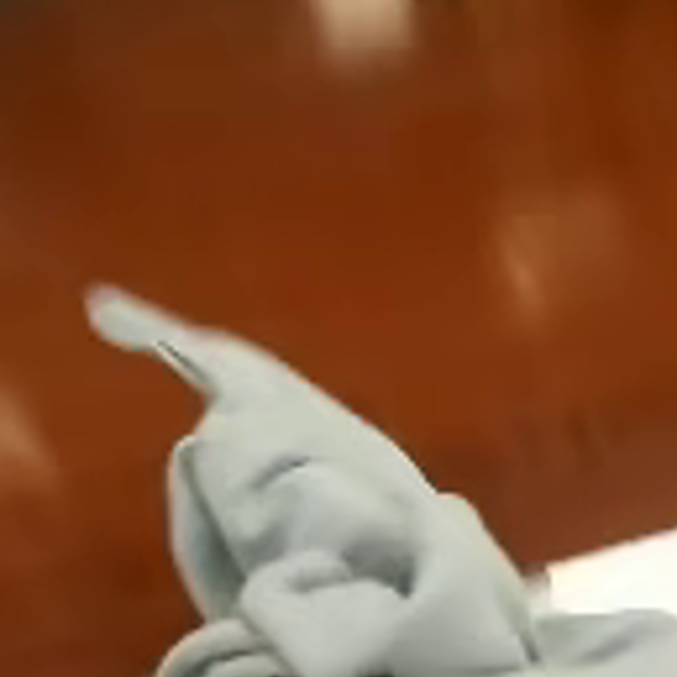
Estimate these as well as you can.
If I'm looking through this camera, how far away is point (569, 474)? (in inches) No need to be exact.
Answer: roughly 25 in
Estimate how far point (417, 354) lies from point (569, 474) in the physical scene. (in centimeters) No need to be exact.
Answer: roughly 10 cm
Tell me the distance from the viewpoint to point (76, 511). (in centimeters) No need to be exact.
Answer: roughly 67 cm
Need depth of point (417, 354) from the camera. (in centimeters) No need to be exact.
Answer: roughly 66 cm
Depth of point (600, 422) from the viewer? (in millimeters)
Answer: roughly 638 mm
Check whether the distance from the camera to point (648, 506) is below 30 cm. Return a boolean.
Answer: false
